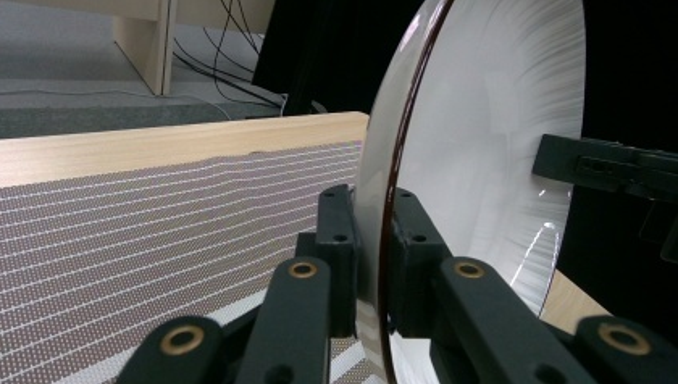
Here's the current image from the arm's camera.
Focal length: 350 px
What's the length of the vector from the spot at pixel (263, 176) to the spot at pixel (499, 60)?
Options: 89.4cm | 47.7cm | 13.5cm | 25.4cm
25.4cm

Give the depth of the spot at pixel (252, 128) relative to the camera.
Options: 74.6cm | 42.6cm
42.6cm

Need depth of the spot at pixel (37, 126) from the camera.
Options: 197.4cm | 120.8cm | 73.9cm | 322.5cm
120.8cm

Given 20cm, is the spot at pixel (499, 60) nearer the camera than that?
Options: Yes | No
Yes

